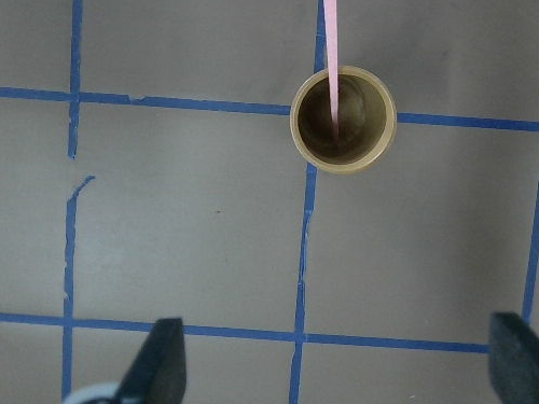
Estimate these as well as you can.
Q: how far is the hand from the chopstick @ [332, 49] at the finger tips
Report lengths in centimetres. Just the number.
A: 21.7
